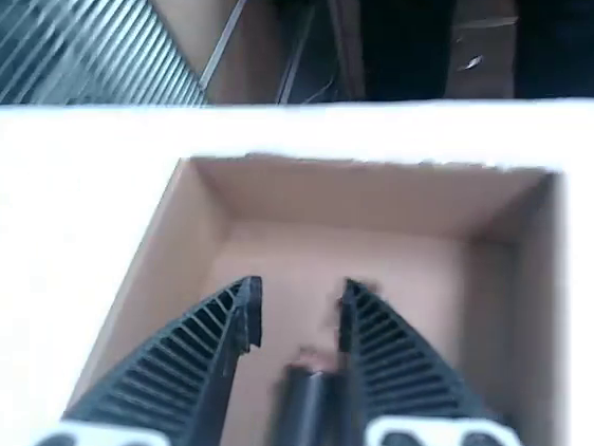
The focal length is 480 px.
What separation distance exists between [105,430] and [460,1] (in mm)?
1031

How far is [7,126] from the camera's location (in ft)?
1.151

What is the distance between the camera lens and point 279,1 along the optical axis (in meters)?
1.433

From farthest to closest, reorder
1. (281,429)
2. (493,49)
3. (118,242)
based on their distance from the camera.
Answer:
(493,49)
(118,242)
(281,429)

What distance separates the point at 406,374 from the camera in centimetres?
9.5

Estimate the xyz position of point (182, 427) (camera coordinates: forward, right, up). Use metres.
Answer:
(0.087, -0.021, -0.037)

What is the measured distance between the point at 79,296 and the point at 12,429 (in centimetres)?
6.8

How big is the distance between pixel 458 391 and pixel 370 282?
124 mm

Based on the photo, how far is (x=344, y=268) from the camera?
21.9 cm

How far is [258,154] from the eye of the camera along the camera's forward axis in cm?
20.5

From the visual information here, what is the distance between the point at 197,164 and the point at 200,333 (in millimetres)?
119

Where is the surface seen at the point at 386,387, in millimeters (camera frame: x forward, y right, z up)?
(93, 17, -32)

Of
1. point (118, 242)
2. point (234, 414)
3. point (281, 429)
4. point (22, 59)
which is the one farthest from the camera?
point (22, 59)

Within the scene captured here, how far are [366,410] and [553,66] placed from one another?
2.555 feet

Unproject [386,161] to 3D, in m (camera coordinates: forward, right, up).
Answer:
(0.186, 0.035, 0.024)

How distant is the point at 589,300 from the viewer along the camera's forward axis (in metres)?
0.187

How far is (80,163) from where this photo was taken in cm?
30.8

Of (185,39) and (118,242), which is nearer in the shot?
(118,242)

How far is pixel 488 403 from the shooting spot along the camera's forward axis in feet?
0.576

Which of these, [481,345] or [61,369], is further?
[61,369]

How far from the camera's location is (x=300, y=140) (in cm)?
26.9

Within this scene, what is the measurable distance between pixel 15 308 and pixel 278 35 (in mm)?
1327

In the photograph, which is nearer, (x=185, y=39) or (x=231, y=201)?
(x=231, y=201)
